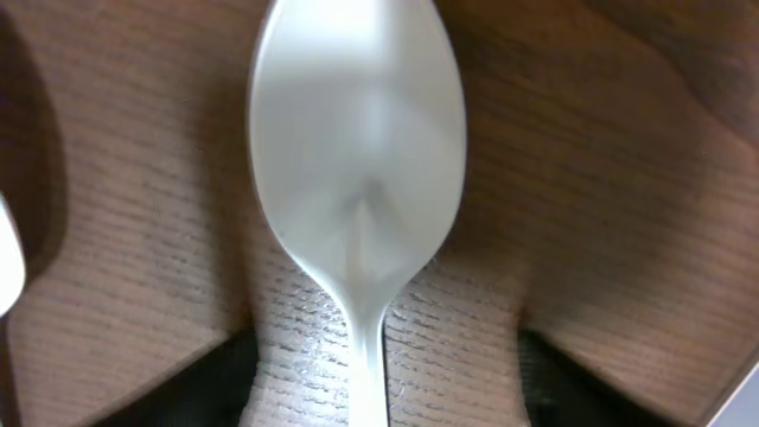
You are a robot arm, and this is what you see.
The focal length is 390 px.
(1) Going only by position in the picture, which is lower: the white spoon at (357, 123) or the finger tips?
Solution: the finger tips
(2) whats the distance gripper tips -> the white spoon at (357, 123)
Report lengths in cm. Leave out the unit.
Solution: 5.6
